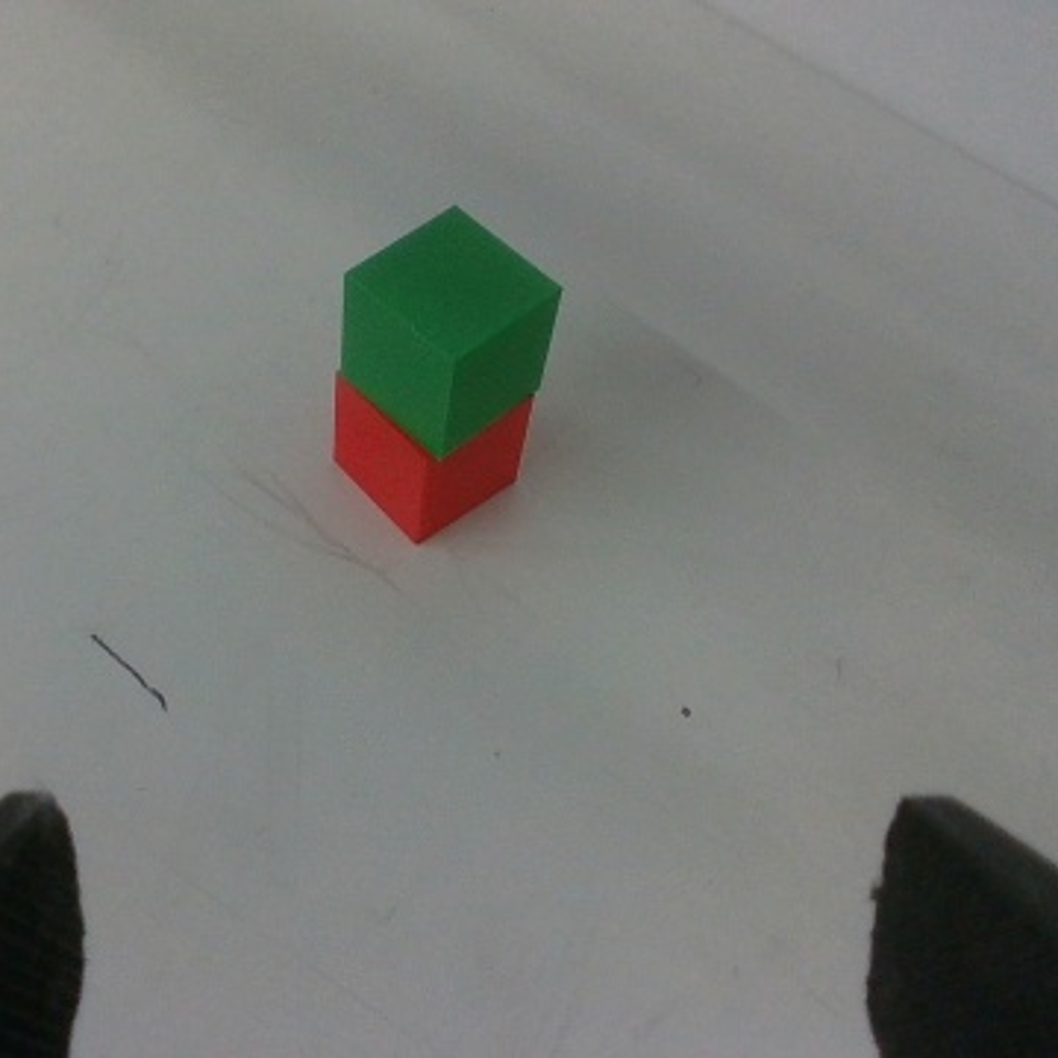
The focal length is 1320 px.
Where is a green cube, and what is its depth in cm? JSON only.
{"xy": [454, 304], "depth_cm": 40.9}
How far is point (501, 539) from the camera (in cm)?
48.9
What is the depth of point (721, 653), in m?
0.47
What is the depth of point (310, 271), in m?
0.56
